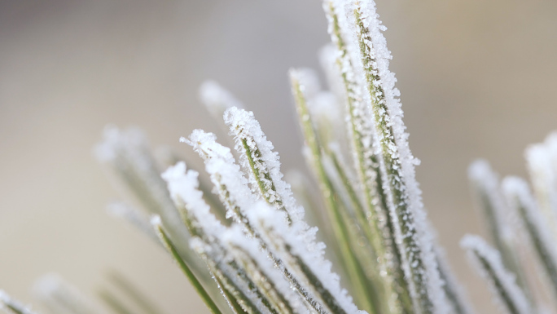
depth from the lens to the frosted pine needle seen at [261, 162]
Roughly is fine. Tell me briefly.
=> Roughly 6 cm.
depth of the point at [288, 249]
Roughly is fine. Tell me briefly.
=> Roughly 5 cm.
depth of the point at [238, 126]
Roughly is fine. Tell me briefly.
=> Roughly 6 cm.
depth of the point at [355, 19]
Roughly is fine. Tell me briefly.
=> Roughly 6 cm.
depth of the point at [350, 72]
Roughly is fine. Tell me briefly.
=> Roughly 7 cm.
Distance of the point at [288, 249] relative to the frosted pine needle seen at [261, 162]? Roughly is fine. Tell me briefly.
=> approx 1 cm
